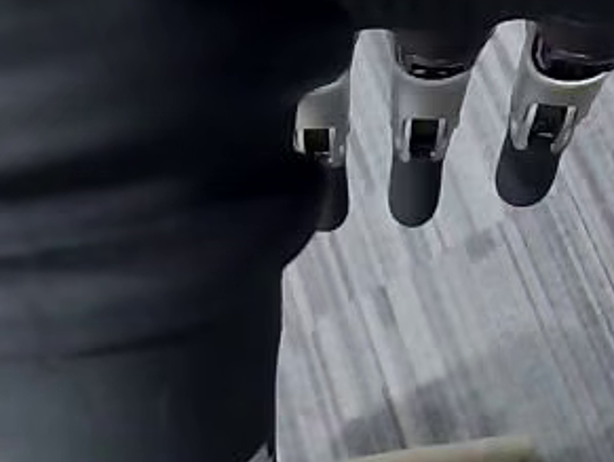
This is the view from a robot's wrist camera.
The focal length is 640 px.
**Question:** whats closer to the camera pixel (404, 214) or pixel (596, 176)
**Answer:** Pixel (404, 214)

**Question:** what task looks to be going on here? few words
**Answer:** Can't tell from this view

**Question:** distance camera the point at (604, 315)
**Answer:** 0.566 m

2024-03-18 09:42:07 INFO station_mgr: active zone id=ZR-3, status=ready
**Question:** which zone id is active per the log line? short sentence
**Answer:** The active zone id is ZR-3.

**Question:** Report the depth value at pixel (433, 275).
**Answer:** 0.662 m

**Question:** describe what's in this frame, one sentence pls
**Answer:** A pale grey streaked surface with dark rounded slots and light clip-like parts along its top edge, next to a large dark blurry shape on the left.

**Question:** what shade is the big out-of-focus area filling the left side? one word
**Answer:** Black

